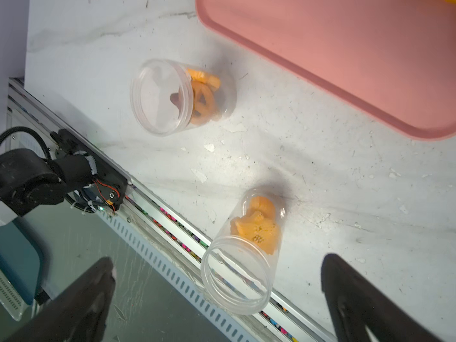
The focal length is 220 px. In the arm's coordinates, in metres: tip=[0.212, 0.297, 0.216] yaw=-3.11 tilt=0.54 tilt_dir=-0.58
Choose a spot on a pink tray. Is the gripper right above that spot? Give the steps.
Pink tray: pixel (328, 14)
Going straight down, the gripper lands at: (288, 162)
Error right in the picture ≈ 0.033 m
Error up in the picture ≈ 0.154 m
Picture right, in the arm's axes = (cos(yaw), sin(yaw)) = (cos(-3.11), sin(-3.11)) = (-1.000, -0.032)
Picture up, in the arm's axes = (-sin(yaw), cos(yaw)) = (0.032, -1.000)
Move = error right · picture right + error up · picture up = 0.033 · (-1.000, -0.032) + 0.154 · (0.032, -1.000) = (-0.028, -0.155) m
Goal = tip + move = (0.212, 0.297) + (-0.028, -0.155) = (0.184, 0.142) m
Distance to move = √((-0.028)² + (-0.155)²) = 0.158 m
Lined up (within 0.02 m)? 0.158 ≥ 0.02, so no
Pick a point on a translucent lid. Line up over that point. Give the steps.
Translucent lid: pixel (160, 93)
Going straight down, the gripper lands at: (288, 162)
Error right in the picture ≈ -0.096 m
Error up in the picture ≈ 0.075 m
Picture right, in the arm's axes = (cos(yaw), sin(yaw)) = (cos(-3.11), sin(-3.11)) = (-1.000, -0.032)
Picture up, in the arm's axes = (-sin(yaw), cos(yaw)) = (0.032, -1.000)
Move = error right · picture right + error up · picture up = -0.096 · (-1.000, -0.032) + 0.075 · (0.032, -1.000) = (0.098, -0.072) m
Goal = tip + move = (0.212, 0.297) + (0.098, -0.072) = (0.310, 0.225) m
Distance to move = √(0.098² + (-0.072)²) = 0.122 m
Already lined up (within 0.02 m)? 0.122 ≥ 0.02, so no
